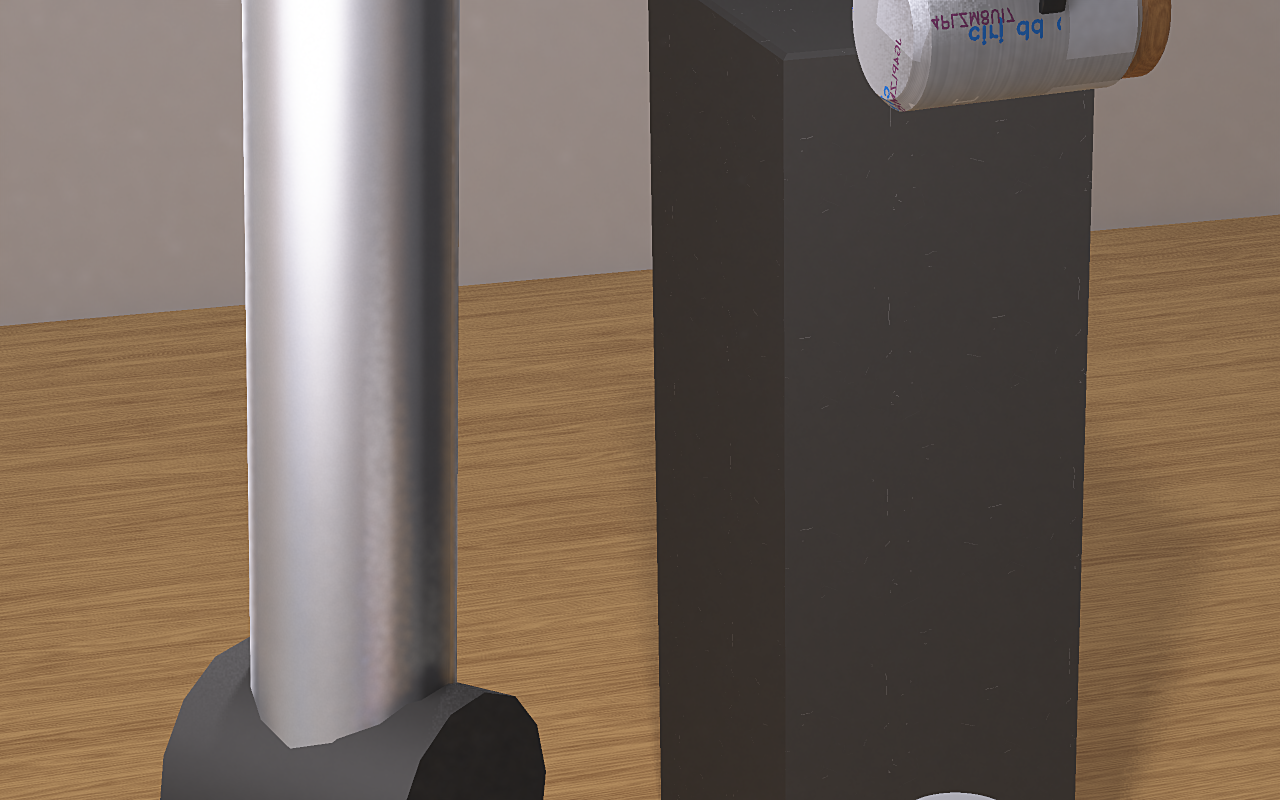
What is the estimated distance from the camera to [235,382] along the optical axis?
417.7 cm

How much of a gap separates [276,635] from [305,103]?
18.7 cm

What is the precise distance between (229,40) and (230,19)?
0.088ft

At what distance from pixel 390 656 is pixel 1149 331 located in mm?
3204

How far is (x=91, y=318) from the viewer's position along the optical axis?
4423 millimetres

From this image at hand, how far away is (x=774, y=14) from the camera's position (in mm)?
2578

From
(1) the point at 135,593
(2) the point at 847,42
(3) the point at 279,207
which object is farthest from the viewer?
(1) the point at 135,593

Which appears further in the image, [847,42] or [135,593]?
[135,593]

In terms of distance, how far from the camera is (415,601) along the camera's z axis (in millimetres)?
1184

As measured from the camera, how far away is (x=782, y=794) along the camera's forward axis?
8.723ft

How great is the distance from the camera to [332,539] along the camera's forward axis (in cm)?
116.9

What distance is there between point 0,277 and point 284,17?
3.327 meters

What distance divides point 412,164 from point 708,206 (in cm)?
154.5

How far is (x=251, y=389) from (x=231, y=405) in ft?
9.644

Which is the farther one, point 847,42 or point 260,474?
point 847,42

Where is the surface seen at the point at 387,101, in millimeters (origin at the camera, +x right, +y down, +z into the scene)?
(-82, -97, 1131)

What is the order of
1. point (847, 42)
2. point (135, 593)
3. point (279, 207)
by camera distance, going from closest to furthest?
point (279, 207) < point (847, 42) < point (135, 593)

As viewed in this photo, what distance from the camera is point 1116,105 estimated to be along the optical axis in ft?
15.298

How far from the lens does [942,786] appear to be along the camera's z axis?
268.8 centimetres

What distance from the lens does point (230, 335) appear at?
4348mm

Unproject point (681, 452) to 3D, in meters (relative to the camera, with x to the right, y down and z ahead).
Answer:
(0.034, 0.043, 2.830)

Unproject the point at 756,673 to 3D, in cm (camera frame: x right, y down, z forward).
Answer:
(9.0, 21.2, 269.1)
